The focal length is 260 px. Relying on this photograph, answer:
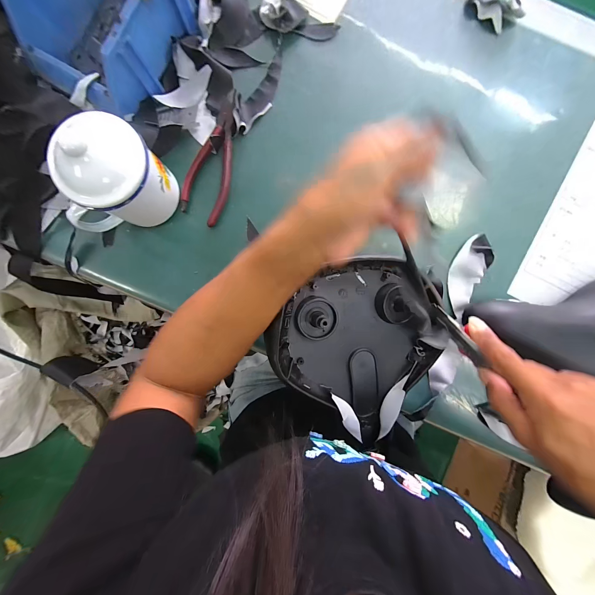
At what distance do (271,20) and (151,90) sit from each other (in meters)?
0.164

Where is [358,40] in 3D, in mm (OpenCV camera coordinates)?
(76, -318, 321)

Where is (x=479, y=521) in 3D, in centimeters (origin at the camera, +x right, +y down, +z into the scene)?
(12.2, 15.0, 17.4)

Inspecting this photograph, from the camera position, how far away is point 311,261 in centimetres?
18.6

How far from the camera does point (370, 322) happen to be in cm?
27.6

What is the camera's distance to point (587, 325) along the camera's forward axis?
0.267 metres

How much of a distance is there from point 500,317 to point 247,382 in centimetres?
38.8

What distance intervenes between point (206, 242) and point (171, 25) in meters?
0.240

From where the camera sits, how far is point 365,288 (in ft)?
0.899

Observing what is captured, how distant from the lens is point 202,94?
0.318 metres

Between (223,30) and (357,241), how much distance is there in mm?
332

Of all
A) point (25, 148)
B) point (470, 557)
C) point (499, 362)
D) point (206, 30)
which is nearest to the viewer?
point (470, 557)

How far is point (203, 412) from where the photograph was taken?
0.923 m

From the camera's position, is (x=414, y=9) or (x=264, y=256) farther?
(x=414, y=9)

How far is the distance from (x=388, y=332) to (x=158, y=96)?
15.02 inches

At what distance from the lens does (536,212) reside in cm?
32.4

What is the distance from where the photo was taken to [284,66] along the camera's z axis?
1.049ft

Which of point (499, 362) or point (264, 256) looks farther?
point (499, 362)

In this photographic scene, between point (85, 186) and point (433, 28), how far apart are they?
1.462 ft

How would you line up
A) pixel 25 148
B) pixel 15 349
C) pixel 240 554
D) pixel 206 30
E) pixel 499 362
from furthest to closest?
pixel 15 349 → pixel 206 30 → pixel 25 148 → pixel 499 362 → pixel 240 554

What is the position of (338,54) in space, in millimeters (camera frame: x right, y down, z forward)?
(50, -302, 322)

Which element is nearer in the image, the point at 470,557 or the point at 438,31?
the point at 470,557

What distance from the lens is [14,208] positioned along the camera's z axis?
304 mm
